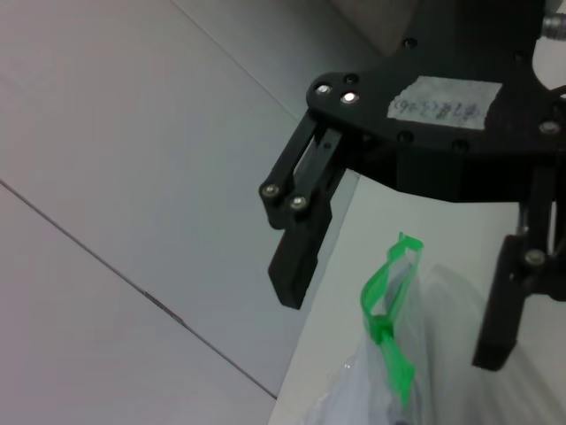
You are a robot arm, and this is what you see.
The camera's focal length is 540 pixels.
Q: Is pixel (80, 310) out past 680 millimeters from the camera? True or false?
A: false
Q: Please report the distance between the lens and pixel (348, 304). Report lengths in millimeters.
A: Pixel (348, 304) sits about 547 millimeters away.
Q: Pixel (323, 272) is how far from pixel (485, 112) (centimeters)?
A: They're about 50.3 centimeters apart.
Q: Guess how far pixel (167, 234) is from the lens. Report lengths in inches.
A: It's 21.8 inches away.
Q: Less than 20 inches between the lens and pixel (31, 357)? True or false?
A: true
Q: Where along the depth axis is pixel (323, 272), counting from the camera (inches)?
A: Depth: 25.9 inches.
